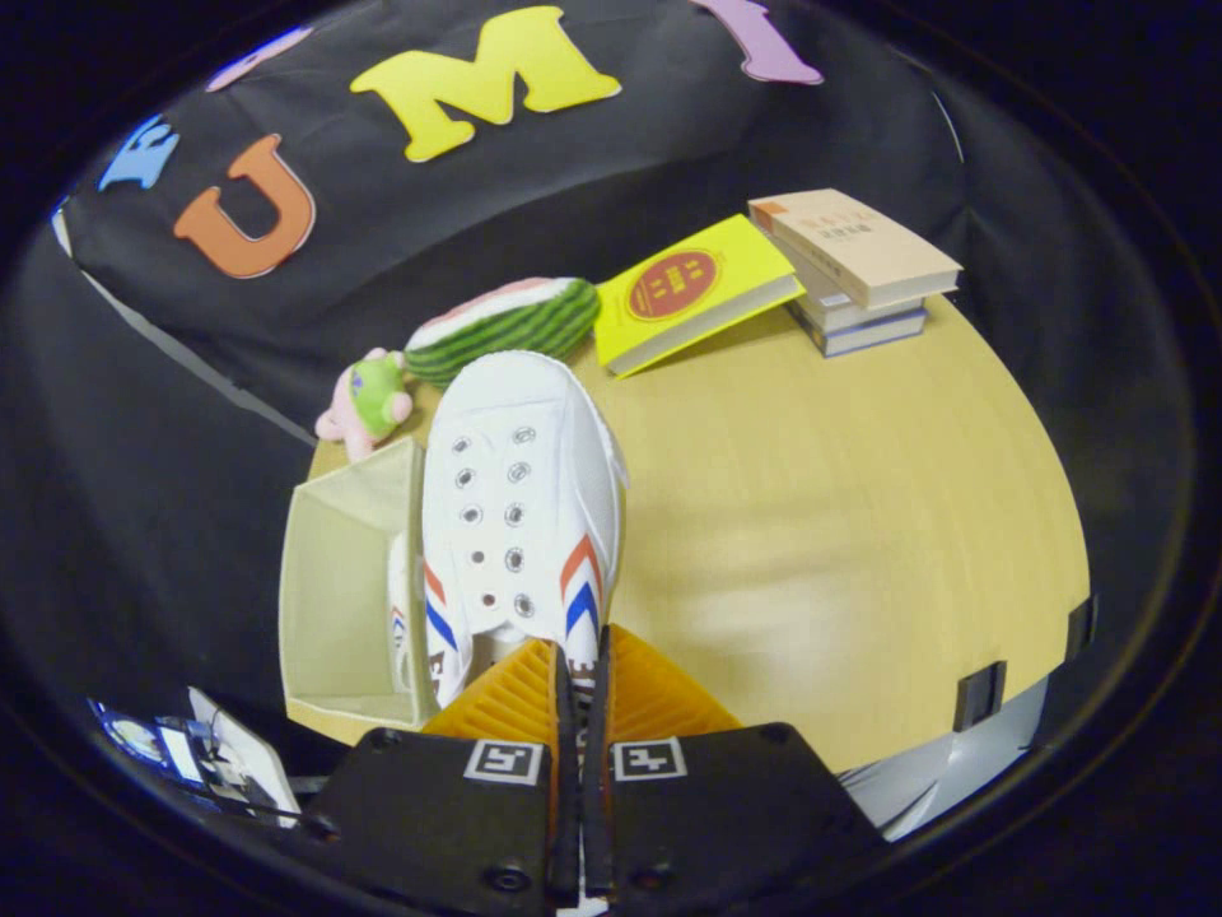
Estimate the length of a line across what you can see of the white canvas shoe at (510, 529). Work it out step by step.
Real span ~ 7.9 cm
Endpoints: (423, 529), (623, 529)
Span in the image = 623 - 423 = 200 px
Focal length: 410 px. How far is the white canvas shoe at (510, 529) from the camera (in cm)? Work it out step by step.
Distance from the camera = focal length * real span / span in the image = 410 * 7.9 / 200 = 16.2 cm
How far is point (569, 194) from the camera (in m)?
0.539
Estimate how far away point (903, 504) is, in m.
0.311
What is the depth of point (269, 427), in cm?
88.4
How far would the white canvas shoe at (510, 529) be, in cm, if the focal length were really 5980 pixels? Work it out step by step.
Distance from the camera = focal length * real span / span in the image = 5980 * 7.9 / 200 = 236.2 cm
